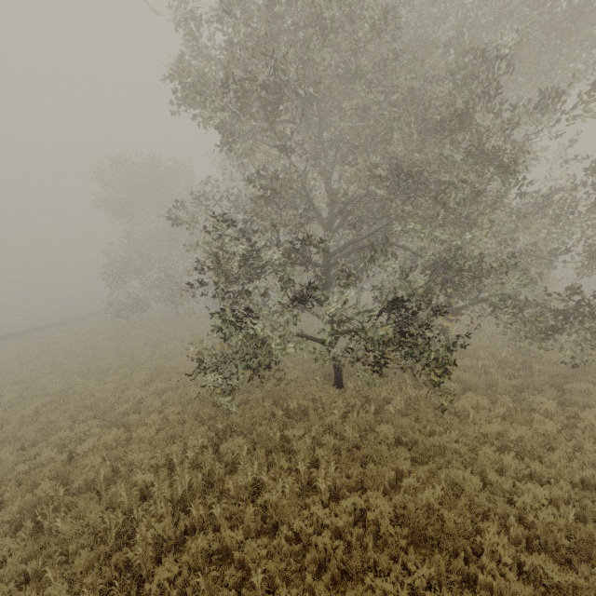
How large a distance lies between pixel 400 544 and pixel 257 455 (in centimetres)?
399

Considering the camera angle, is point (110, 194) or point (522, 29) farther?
point (110, 194)

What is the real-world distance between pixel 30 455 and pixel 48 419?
3477mm

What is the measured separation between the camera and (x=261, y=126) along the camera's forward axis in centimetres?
856

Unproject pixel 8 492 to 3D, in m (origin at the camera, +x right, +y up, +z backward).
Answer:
(-7.57, -5.08, -7.80)

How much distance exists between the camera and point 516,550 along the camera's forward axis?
529cm

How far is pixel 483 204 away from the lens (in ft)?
25.4

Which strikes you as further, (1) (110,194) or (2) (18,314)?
(2) (18,314)

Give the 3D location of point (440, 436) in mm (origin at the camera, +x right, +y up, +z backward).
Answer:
(4189, -4079, -8789)

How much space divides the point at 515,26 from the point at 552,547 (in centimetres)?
1361

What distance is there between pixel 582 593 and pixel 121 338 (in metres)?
28.2

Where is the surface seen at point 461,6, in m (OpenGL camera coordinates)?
(5.52, 9.83, -10.06)

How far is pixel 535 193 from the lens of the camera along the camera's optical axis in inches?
444

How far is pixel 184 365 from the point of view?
1628 centimetres

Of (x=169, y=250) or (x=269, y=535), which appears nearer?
(x=269, y=535)

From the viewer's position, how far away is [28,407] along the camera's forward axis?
13031 mm

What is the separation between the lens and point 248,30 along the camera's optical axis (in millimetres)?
8406

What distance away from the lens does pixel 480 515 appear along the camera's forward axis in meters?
6.05

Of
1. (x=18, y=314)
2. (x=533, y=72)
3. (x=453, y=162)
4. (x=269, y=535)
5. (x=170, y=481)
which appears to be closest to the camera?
(x=269, y=535)

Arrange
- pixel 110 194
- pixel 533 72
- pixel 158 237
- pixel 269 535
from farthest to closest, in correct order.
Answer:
pixel 158 237
pixel 110 194
pixel 533 72
pixel 269 535

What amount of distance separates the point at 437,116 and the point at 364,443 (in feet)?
28.5

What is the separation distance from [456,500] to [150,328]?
28810mm

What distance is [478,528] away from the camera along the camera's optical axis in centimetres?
589
